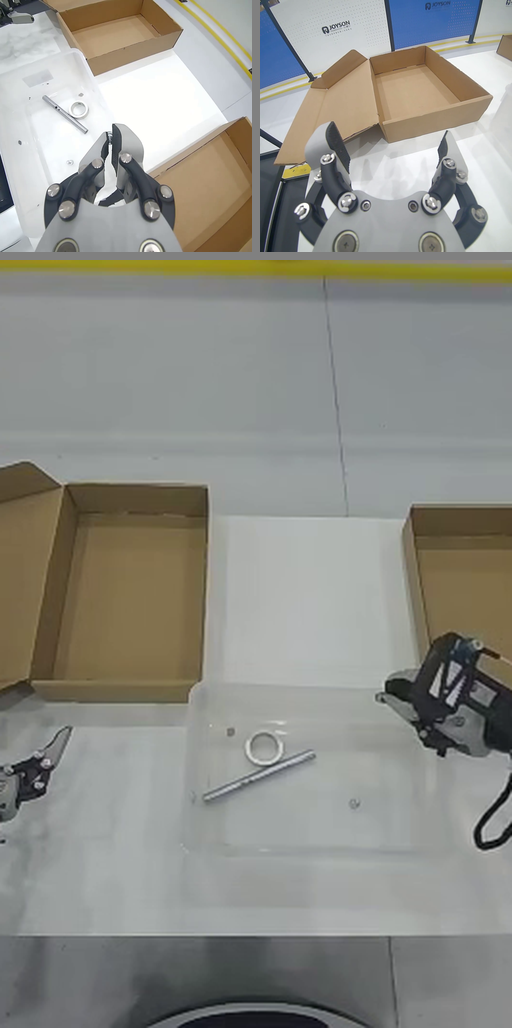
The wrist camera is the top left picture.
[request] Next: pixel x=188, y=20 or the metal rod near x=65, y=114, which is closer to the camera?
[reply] Comparing pixel x=188, y=20 with the metal rod near x=65, y=114, the nearer to the camera is the metal rod near x=65, y=114.
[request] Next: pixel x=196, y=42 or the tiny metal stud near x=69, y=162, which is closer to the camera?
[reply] Comparing pixel x=196, y=42 with the tiny metal stud near x=69, y=162, the nearer to the camera is the tiny metal stud near x=69, y=162.
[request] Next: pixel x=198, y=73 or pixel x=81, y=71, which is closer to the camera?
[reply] Comparing pixel x=198, y=73 with pixel x=81, y=71, the nearer to the camera is pixel x=81, y=71.
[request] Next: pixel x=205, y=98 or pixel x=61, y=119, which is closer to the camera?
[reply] Comparing pixel x=205, y=98 with pixel x=61, y=119, the nearer to the camera is pixel x=61, y=119.
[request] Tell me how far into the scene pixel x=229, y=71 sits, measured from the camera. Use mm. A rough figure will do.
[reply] Pixel x=229, y=71 lies at roughly 1094 millimetres from the camera.
